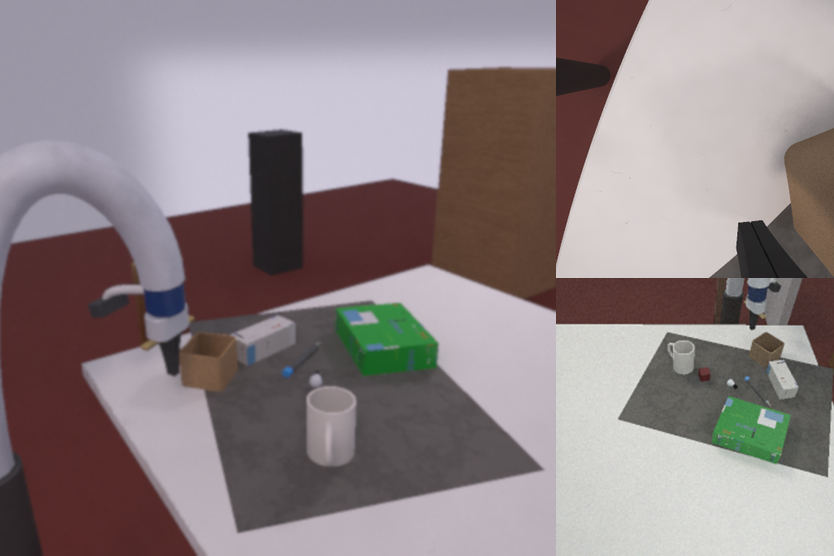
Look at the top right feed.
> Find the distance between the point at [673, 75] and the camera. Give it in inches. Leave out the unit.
6.6
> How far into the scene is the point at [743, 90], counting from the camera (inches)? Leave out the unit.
6.9
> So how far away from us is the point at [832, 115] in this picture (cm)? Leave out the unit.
18.9
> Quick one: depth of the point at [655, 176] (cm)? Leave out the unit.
18.2
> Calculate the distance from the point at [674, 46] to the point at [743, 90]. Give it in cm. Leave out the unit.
5.4
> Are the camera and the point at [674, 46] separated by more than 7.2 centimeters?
Yes
